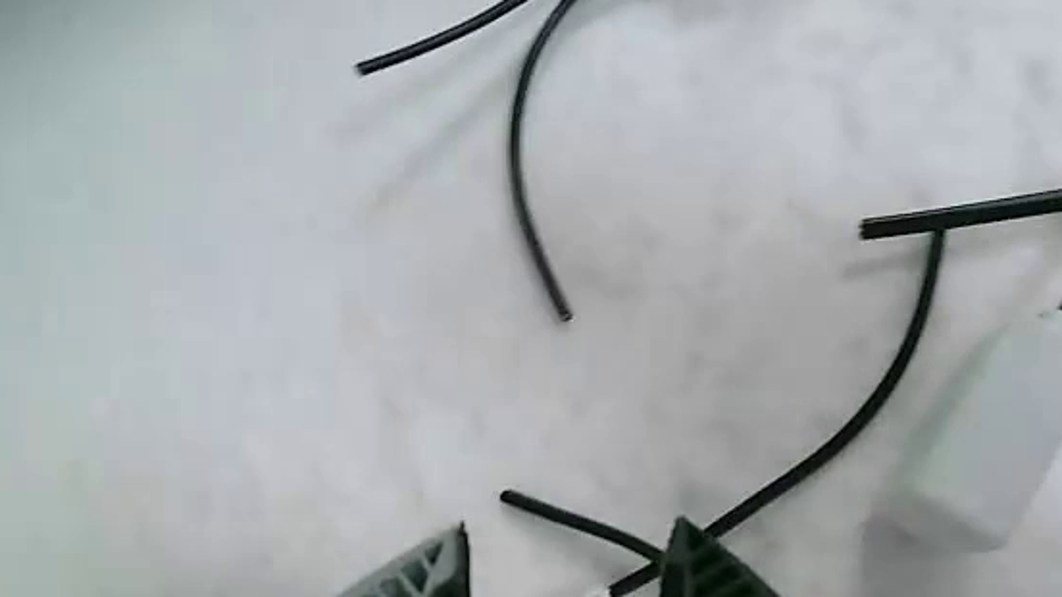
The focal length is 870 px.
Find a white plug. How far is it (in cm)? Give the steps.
Position in the image: (974, 467)
Endpoints: (931, 545), (1060, 311)
Size in pixels = sqrt((1060 - 931)^2 + (545 - 311)^2) = 267 px
True size: about 6.1 cm
Distance from the camera = focal length * true size / size in pixels = 870 * 6.1 / 267 = 19.9 cm
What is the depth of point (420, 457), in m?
0.23
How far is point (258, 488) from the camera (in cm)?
24.4
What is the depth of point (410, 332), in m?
0.24
